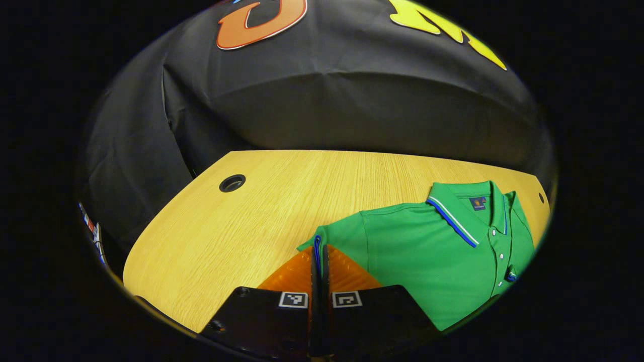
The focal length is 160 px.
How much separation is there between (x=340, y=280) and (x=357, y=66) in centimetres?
32.3

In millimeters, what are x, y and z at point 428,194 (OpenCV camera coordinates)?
(146, 18, 184)

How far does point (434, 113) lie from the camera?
0.21m

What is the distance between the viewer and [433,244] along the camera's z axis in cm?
13.2

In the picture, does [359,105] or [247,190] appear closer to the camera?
[247,190]

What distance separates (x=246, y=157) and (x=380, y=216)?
30.5 cm

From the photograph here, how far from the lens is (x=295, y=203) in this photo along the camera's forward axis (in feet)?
0.64

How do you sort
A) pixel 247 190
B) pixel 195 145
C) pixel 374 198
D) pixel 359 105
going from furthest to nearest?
pixel 195 145 > pixel 359 105 > pixel 247 190 > pixel 374 198

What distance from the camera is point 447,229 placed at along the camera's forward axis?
0.14m

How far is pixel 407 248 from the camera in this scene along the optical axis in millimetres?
136

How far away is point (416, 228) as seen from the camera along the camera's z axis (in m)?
0.15

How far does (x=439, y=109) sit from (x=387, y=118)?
0.11 meters

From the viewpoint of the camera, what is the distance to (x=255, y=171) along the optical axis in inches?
10.81

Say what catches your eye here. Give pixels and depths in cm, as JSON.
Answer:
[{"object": "green polo shirt", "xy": [427, 251], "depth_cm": 12.7}, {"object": "wooden table", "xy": [241, 226], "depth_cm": 16.9}]

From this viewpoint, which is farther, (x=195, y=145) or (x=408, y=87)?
(x=195, y=145)

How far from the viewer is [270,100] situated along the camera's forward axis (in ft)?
0.92

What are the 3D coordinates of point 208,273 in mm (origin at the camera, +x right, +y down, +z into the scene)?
(-118, 107, 111)

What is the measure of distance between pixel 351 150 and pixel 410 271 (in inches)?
10.89
